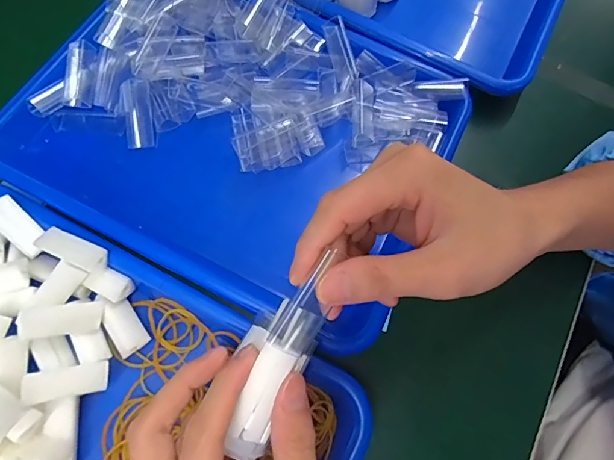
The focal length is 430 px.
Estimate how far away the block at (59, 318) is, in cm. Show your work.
Endpoints: (16, 324), (102, 315)
Physical span ~ 5.6 cm
Span in pixels = sqrt((102 - 16)**2 + (324 - 315)**2) = 86 px
Depth = focal length * physical span / span in pixels = 430 * 5.6 / 86 = 28.0 cm
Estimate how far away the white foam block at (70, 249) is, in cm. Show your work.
Endpoints: (38, 237), (106, 266)
Physical span ~ 4.9 cm
Span in pixels = sqrt((106 - 38)**2 + (266 - 237)**2) = 74 px
Depth = focal length * physical span / span in pixels = 430 * 4.9 / 74 = 28.5 cm
